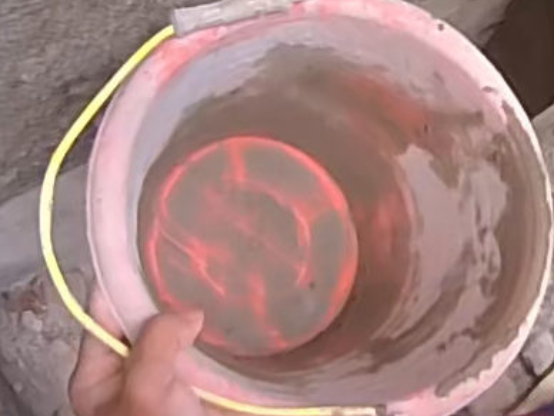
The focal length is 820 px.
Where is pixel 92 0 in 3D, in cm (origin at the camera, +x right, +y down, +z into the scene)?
(-11.4, -12.8, 50.3)

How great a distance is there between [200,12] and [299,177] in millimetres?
246

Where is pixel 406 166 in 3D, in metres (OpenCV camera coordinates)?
(0.098, -0.031, 0.632)

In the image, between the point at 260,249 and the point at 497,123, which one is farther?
the point at 260,249

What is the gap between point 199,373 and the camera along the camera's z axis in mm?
454

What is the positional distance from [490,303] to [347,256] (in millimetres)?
176

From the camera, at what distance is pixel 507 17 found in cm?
100.3

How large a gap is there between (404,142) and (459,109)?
65 millimetres

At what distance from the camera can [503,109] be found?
550 millimetres

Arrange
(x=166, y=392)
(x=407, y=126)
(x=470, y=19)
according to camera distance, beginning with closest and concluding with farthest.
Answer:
(x=166, y=392) < (x=407, y=126) < (x=470, y=19)

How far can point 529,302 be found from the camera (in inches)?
20.71

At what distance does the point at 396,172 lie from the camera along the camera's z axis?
0.64 meters

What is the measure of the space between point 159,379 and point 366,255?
31.4cm

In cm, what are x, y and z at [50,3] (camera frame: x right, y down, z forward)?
(-13.4, -12.1, 48.1)

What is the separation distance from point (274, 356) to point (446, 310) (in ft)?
0.49

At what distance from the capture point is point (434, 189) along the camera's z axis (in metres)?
0.61

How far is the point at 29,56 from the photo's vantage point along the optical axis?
0.53 m

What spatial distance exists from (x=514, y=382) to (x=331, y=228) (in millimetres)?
857

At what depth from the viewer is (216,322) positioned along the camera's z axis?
2.159 feet

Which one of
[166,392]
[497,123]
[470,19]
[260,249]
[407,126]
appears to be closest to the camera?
[166,392]

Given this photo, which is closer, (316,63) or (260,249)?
(316,63)

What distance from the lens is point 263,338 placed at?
26.23 inches

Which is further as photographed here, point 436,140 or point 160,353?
point 436,140
